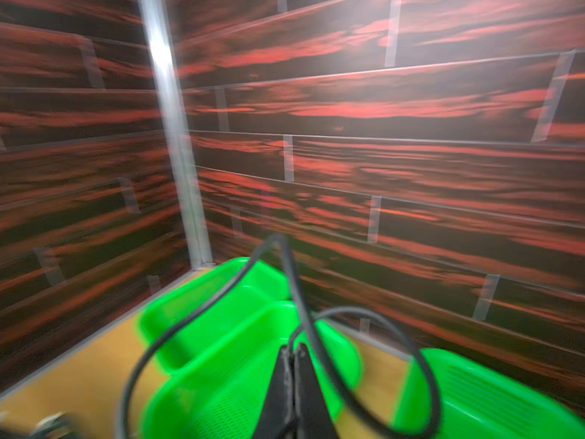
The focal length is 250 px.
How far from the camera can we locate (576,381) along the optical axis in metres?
0.450

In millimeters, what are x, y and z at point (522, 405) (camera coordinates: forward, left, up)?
(441, -404, -305)

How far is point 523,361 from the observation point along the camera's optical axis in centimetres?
48.8

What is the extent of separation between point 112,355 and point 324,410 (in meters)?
0.812

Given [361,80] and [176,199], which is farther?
[176,199]

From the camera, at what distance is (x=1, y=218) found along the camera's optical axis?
0.547m

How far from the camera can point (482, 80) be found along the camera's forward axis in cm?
38.3

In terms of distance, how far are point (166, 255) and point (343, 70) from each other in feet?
2.733

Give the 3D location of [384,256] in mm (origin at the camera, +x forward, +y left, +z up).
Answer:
(577, -213, -80)

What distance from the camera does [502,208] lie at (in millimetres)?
423

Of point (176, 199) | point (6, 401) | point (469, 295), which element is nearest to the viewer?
point (469, 295)

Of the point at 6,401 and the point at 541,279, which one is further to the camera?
the point at 6,401

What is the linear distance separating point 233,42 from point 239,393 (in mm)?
778

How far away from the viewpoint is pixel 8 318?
1.940ft

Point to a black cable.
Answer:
(310, 328)

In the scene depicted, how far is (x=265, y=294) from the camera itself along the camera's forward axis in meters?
0.817

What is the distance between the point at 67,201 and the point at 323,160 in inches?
26.97

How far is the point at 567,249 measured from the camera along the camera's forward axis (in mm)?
396
